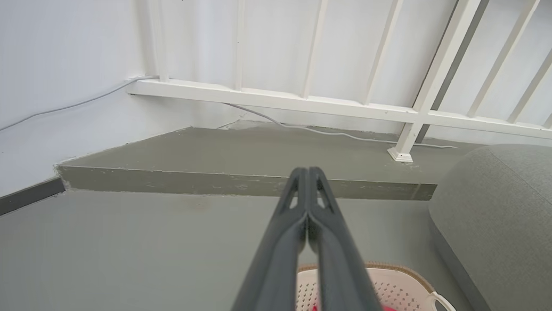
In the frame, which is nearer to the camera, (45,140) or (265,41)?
(45,140)

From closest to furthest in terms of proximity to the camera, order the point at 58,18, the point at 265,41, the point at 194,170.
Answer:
the point at 58,18 < the point at 194,170 < the point at 265,41

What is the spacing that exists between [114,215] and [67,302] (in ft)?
0.696

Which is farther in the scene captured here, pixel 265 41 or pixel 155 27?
pixel 265 41

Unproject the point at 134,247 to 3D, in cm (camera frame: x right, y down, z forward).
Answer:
(-30.9, 20.3, 58.5)

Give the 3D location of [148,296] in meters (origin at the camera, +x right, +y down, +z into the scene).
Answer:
(-0.243, 0.268, 0.501)

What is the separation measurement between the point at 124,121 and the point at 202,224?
0.353 metres

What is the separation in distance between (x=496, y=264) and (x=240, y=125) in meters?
0.832

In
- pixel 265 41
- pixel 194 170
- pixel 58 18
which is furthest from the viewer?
pixel 265 41

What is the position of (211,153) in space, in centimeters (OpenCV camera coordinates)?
(-18.7, -0.5, 78.2)

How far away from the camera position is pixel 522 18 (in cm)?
66.7

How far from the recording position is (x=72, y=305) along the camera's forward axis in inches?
18.58

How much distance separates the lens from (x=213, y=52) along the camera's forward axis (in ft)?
2.752

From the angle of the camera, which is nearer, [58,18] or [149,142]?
[58,18]

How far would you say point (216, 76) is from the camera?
2.912ft

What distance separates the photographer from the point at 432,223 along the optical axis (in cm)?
61.2

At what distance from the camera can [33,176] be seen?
627 millimetres

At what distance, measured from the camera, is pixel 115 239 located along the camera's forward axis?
59.5 centimetres

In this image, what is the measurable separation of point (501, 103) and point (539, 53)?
8.21 inches

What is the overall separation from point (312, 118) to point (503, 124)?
0.681 meters

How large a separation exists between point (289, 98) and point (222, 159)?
10.20 inches

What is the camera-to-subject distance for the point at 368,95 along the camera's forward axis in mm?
756

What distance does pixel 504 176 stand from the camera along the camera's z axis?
453 millimetres
